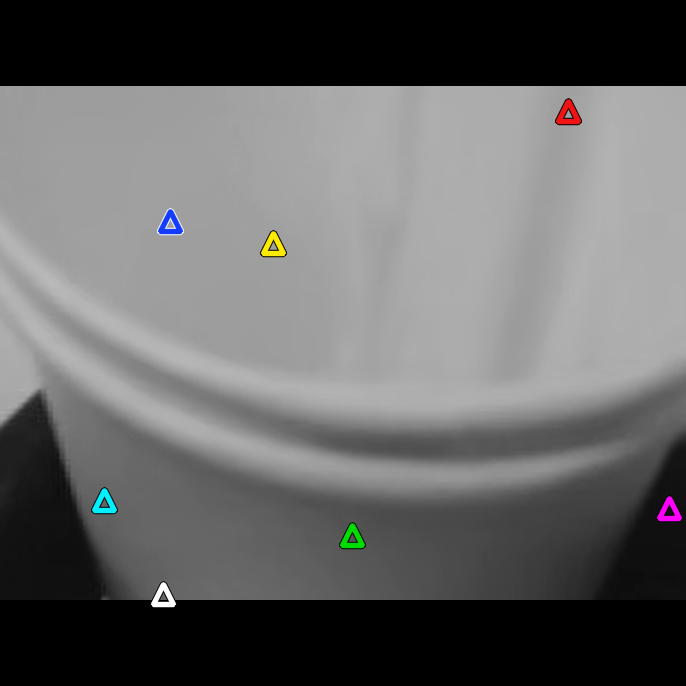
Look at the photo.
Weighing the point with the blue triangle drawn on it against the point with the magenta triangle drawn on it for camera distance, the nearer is the point with the magenta triangle drawn on it.
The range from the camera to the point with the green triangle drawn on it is seventy-seven millimetres.
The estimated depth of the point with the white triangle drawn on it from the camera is ninety-nine millimetres.
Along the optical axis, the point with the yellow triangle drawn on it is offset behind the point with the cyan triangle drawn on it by forty-three millimetres.
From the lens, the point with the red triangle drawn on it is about one hundred fourteen millimetres away.
